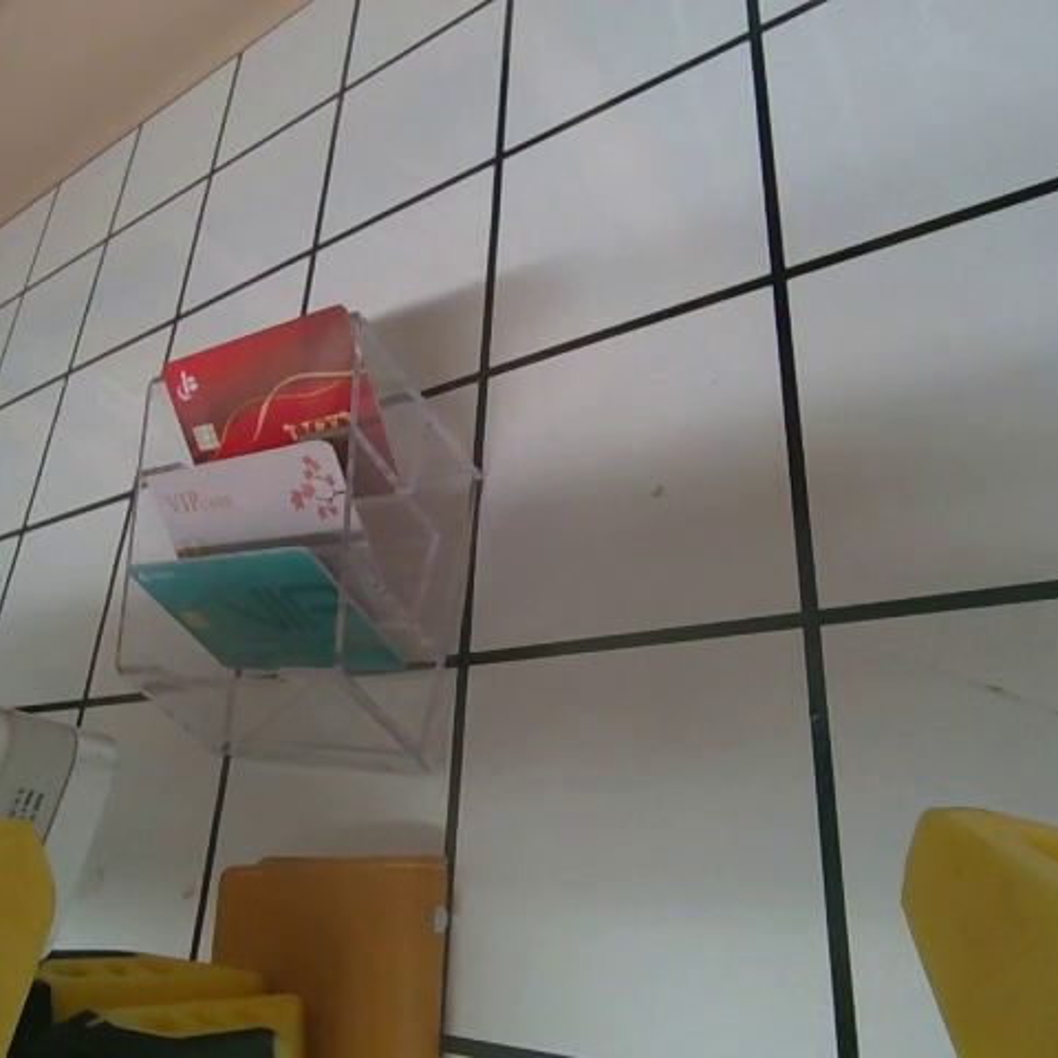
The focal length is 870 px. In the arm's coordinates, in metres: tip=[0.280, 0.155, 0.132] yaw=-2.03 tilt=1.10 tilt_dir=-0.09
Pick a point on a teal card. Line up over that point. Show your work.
Teal card: at (263, 607)
Spot straight below the gripper: (816, 934)
Offset right in the image ≈ -0.133 m
Offset up in the image ≈ 0.097 m
Image right, in the arm's axes = (cos(yaw), sin(yaw)) = (cos(-2.03), sin(-2.03)) = (-0.443, -0.896)
Image up, in the arm's axes = (-sin(yaw), cos(yaw)) = (0.896, -0.443)
Move = offset right * image right + offset up * image up = -0.133 * (-0.443, -0.896) + 0.097 * (0.896, -0.443) = (0.146, 0.076) m
New position = tip + move = (0.280, 0.155) + (0.146, 0.076) = (0.426, 0.231) m
Distance to move = sqrt(0.146^2 + 0.076^2) = 0.165 m
Already lined up (within 0.02 m)? 0.165 >= 0.02, so no
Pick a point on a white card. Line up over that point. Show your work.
White card: at (283, 494)
Spot straight below the gripper: (816, 934)
Offset right in the image ≈ -0.112 m
Offset up in the image ≈ 0.122 m
Image right, in the arm's axes = (cos(yaw), sin(yaw)) = (cos(-2.03), sin(-2.03)) = (-0.443, -0.896)
Image up, in the arm's axes = (-sin(yaw), cos(yaw)) = (0.896, -0.443)
Move = offset right * image right + offset up * image up = -0.112 * (-0.443, -0.896) + 0.122 * (0.896, -0.443) = (0.159, 0.046) m
New position = tip + move = (0.280, 0.155) + (0.159, 0.046) = (0.439, 0.201) m
Distance to move = sqrt(0.159^2 + 0.046^2) = 0.166 m
Already lined up (within 0.02 m)? 0.166 >= 0.02, so no
